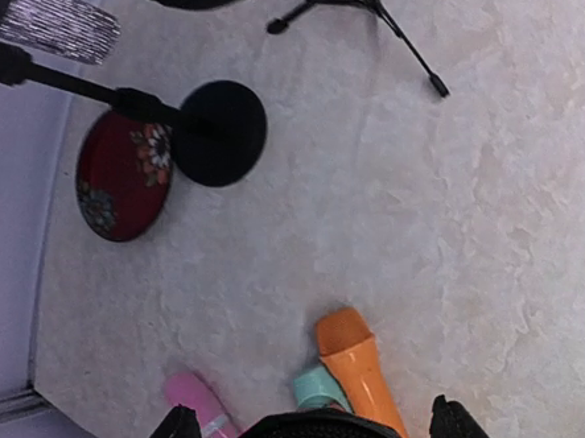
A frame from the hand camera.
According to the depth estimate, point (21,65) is 10 inches from the camera.
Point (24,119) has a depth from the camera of 21 inches.
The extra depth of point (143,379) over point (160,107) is 5 inches.
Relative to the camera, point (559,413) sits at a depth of 13 inches.
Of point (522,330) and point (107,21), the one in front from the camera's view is point (107,21).
